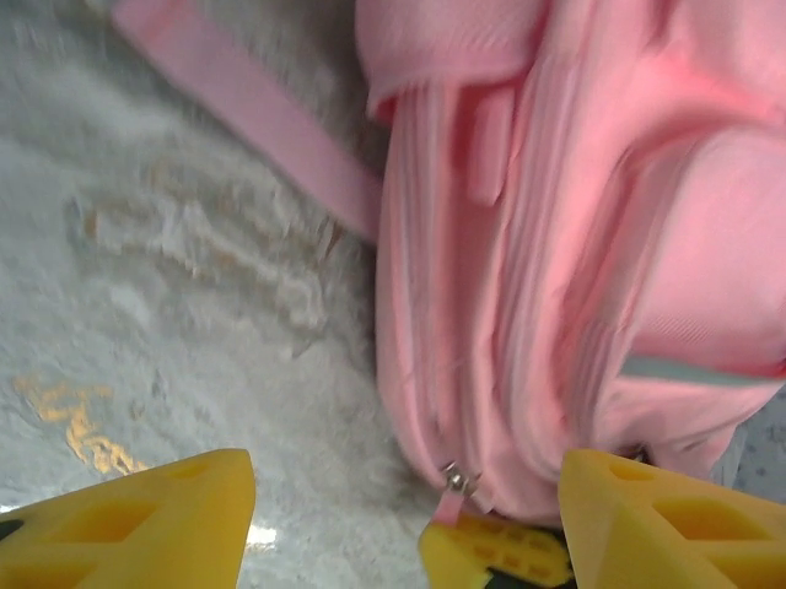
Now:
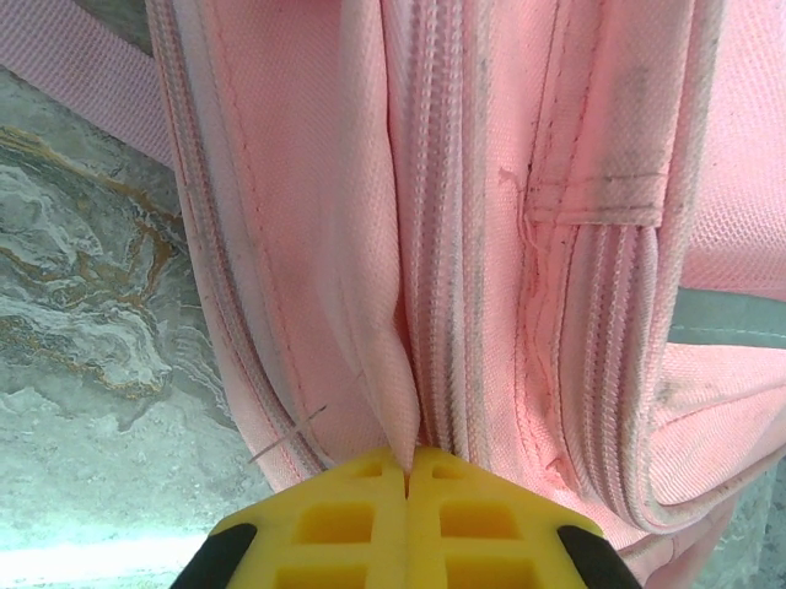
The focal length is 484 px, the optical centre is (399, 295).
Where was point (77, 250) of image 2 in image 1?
[290, 224]
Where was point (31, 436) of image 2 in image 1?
[243, 352]
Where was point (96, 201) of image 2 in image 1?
[307, 196]
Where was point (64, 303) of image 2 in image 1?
[277, 260]
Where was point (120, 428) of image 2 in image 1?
[293, 357]
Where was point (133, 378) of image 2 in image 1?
[306, 322]
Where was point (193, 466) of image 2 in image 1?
[330, 394]
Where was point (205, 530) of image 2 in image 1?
[329, 444]
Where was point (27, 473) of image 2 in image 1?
[238, 377]
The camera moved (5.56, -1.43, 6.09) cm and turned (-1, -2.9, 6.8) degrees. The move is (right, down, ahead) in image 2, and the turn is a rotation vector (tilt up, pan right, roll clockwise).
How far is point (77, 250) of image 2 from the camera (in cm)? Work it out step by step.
Same point in image 1: (290, 224)
Lens distortion: small
With the camera's turn undone = (290, 224) rotated by (1, 2.9, -6.8) degrees = (307, 228)
Parallax in x = 307 - 77 = 230 px
Pixels from centre = 307 - 399 = -92 px
Depth = (focal length * move right - pixels from centre * move ahead) / parallax = (484 * 5.56 - (-92) * 6.09) / 230 = (2691.04 - (-560.28)) / 230 = 3251.32 / 230 = 14.1 cm
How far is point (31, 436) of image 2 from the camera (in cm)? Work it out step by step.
Same point in image 1: (243, 352)
Lens distortion: small
With the camera's turn undone = (243, 352) rotated by (1, 2.9, -6.8) degrees = (277, 359)
Parallax in x = 277 - 31 = 246 px
Pixels from centre = 277 - 399 = -122 px
Depth = (focal length * move right - pixels from centre * move ahead) / parallax = (484 * 5.56 - (-122) * 6.09) / 246 = (2691.04 - (-742.98)) / 246 = 3434.02 / 246 = 14.0 cm
